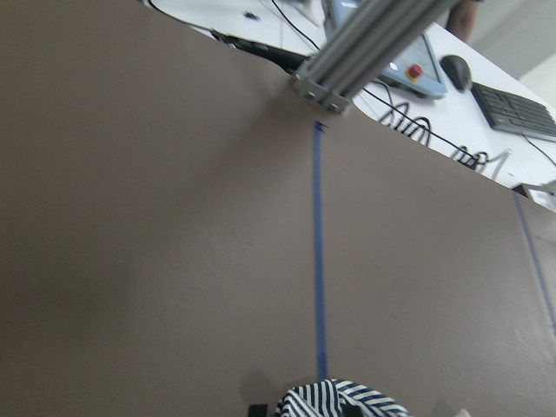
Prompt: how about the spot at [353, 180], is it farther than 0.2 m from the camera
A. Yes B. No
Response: A

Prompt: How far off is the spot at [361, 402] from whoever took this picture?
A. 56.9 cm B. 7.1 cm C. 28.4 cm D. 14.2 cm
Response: C

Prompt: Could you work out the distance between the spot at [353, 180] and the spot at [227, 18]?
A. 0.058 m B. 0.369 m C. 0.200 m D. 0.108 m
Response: B

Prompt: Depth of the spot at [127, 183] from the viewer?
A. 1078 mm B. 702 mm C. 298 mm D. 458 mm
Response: C

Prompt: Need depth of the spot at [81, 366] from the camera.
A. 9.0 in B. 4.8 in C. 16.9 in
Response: A

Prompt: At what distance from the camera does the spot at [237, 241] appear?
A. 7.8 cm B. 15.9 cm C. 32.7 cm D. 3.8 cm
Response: C

